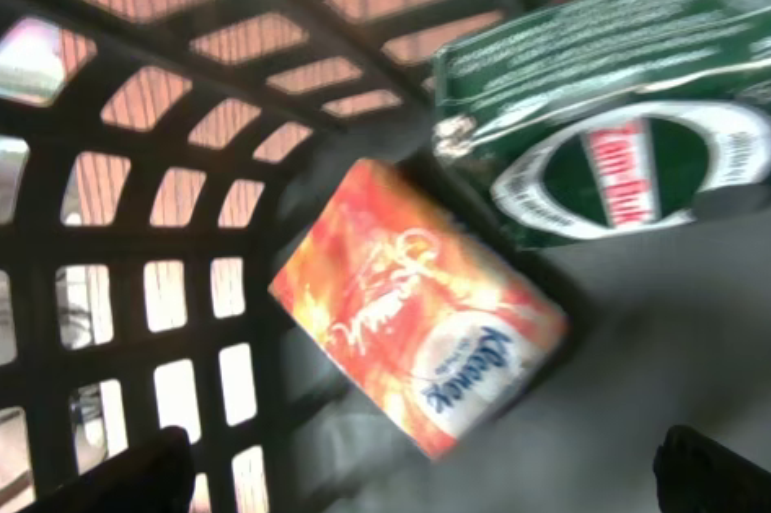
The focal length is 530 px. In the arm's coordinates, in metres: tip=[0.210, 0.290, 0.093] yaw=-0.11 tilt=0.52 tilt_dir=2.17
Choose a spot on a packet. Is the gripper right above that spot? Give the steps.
Packet: at (437, 328)
Where the gripper would land: (480, 387)
Error right in the image ~ -0.012 m
Error up in the image ~ 0.016 m
Image right, in the arm's axes = (cos(yaw), sin(yaw)) = (cos(-0.11), sin(-0.11)) = (0.994, -0.110)
Image up, in the arm's axes = (-sin(yaw), cos(yaw)) = (0.110, 0.994)
Move = error right * image right + error up * image up = -0.012 * (0.994, -0.110) + 0.016 * (0.110, 0.994) = (-0.010, 0.017) m
Target = tip + move = (0.210, 0.290) + (-0.010, 0.017) = (0.200, 0.307) m
Distance to move = sqrt((-0.010)**2 + 0.017**2) = 0.01972 m
Lined up (within 0.02 m)? 0.01972 < 0.02, so yes
